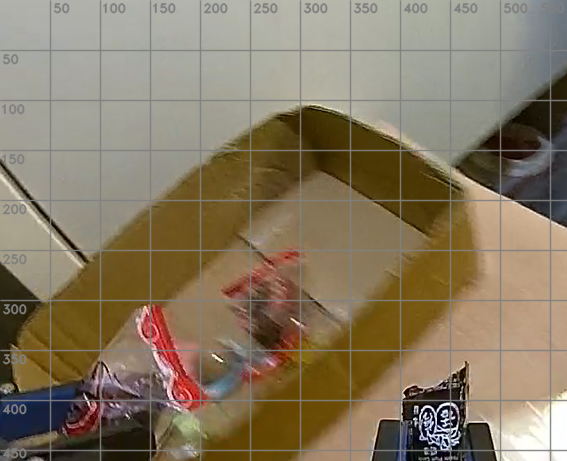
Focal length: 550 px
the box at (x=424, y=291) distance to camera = 261 millimeters
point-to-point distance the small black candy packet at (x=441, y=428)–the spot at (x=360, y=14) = 365 millimeters
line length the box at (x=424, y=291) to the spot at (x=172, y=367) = 130 millimeters
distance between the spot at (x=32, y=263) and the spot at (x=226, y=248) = 138 millimeters
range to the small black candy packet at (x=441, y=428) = 119 millimeters
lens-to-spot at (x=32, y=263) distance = 338 millimeters
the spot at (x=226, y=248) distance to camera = 389 millimeters
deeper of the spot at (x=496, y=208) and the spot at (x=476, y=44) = the spot at (x=476, y=44)
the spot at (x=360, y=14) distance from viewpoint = 411 millimeters
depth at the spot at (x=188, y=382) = 192 millimeters
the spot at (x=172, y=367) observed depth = 197 millimeters
